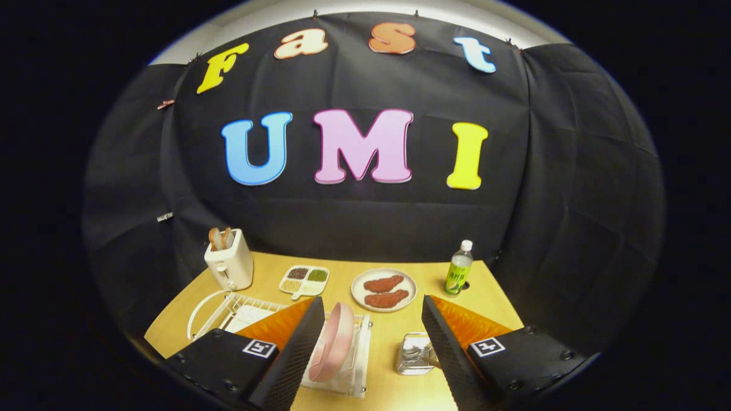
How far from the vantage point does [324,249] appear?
2.662 ft

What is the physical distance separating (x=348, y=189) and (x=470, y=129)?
53.9 centimetres

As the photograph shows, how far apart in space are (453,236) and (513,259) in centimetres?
38.3

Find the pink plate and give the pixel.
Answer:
(331, 351)

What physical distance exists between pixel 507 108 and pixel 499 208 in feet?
1.708

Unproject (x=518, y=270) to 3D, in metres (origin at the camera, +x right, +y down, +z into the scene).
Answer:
(0.733, 0.349, 0.718)

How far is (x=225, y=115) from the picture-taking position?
2.044 ft

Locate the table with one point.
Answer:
[403, 400]

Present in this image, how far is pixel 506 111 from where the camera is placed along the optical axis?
0.609m

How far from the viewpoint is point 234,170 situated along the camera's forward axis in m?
0.705

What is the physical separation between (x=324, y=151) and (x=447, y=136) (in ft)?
1.472

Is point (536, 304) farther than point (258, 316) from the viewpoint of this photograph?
Yes

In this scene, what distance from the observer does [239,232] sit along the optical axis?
0.634m

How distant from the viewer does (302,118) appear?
0.643m

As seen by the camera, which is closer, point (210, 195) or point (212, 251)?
point (212, 251)

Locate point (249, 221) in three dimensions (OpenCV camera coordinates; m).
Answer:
(-0.510, 0.070, 0.782)

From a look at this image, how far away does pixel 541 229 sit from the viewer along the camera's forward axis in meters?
0.622

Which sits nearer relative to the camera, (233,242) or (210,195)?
(233,242)

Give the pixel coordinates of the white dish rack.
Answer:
[224, 311]

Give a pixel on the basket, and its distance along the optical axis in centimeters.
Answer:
(415, 355), 28.3 centimeters

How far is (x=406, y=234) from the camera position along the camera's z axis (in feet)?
2.571
